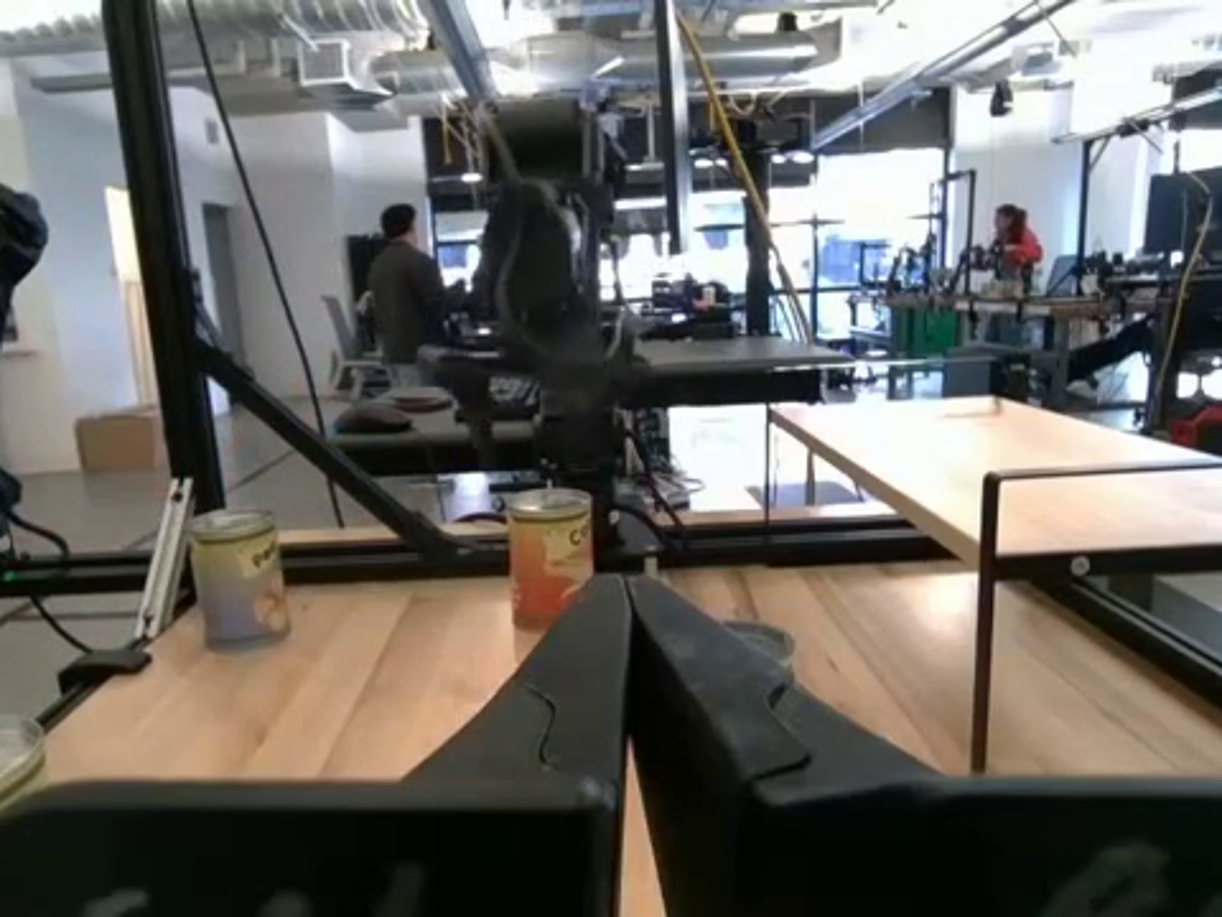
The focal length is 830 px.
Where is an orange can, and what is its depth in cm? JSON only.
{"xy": [551, 533], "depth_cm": 60.3}
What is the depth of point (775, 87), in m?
4.85
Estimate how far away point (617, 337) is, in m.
0.61
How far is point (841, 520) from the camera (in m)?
0.82
